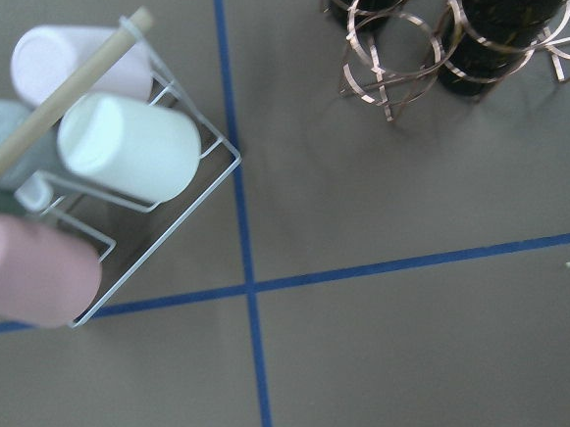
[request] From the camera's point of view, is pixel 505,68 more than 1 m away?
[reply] no
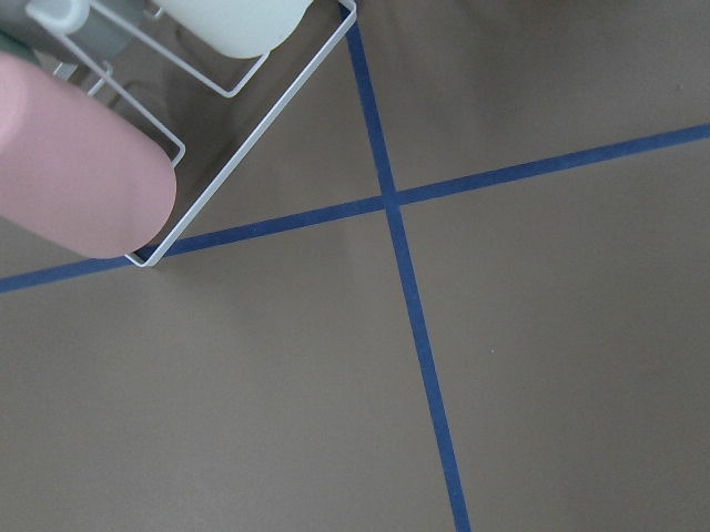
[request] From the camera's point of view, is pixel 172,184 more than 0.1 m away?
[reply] yes
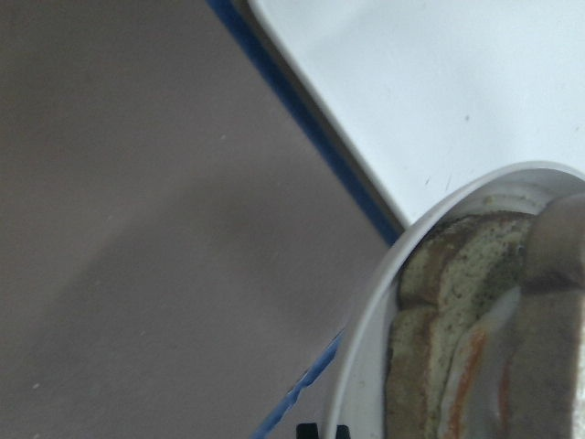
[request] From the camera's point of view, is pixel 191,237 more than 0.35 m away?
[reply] no
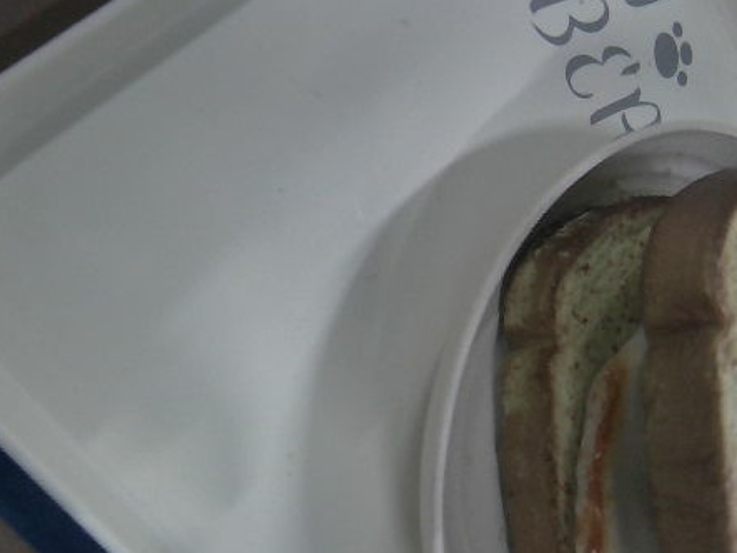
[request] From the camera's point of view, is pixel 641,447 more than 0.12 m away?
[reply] yes
